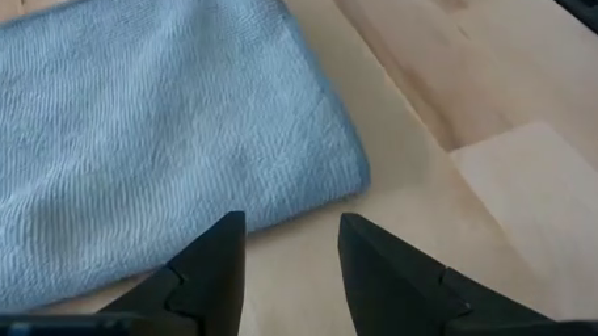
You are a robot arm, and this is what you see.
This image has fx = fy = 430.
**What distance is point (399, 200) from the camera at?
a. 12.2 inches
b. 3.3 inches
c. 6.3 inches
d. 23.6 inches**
c

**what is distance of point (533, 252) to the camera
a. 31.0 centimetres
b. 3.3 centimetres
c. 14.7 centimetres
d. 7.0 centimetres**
c

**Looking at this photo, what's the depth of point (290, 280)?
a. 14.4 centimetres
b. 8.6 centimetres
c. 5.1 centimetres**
a

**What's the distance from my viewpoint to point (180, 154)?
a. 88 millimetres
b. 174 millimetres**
b

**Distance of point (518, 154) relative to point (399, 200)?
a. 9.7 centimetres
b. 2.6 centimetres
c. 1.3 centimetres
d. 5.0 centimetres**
d

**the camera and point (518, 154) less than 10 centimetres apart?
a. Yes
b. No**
b

